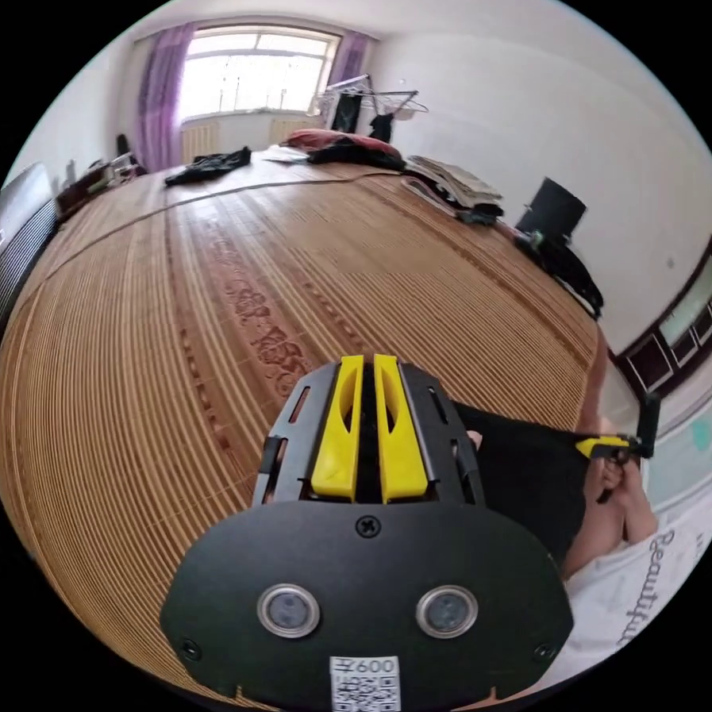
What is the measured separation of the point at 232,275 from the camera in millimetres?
292

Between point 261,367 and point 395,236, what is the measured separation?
0.41 m

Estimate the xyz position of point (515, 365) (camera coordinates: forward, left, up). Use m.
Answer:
(0.306, -0.257, -0.016)

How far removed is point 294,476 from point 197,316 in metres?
0.27

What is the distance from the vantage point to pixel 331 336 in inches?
10.44

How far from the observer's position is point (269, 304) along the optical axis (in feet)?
0.90

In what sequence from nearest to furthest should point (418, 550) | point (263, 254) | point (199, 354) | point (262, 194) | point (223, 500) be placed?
point (418, 550), point (223, 500), point (199, 354), point (263, 254), point (262, 194)

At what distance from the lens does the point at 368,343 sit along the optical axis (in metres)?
0.27

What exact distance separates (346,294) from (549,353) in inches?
16.05

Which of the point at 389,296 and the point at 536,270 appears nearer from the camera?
the point at 389,296

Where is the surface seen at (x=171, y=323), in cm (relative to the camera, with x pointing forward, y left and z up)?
(23.0, 23.7, 4.1)

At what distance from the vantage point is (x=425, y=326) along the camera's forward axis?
1.018 feet

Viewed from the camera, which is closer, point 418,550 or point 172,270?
point 418,550

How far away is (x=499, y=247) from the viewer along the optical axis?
0.57 metres

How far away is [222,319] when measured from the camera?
247mm

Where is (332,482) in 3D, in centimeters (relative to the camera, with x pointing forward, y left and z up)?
(6.3, 0.8, -3.9)

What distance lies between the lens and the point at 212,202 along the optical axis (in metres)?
0.43

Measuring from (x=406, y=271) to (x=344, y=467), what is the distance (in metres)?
0.38

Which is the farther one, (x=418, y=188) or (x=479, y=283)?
(x=418, y=188)

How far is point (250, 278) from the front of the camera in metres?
0.29

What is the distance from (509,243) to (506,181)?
2202mm

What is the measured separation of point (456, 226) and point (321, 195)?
40.3cm

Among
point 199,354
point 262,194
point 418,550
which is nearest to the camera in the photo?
point 418,550
